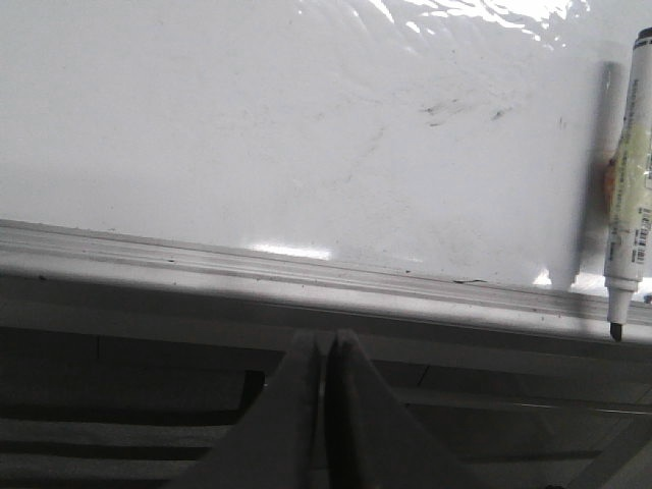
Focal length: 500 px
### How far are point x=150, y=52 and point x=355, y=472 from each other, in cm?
17.2 centimeters

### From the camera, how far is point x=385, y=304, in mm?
204 millimeters

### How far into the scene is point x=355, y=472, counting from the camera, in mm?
64 millimeters

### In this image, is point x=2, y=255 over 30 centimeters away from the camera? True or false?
False

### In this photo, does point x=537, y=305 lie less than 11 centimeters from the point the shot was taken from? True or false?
False

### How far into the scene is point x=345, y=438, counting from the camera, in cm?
7.8 centimeters

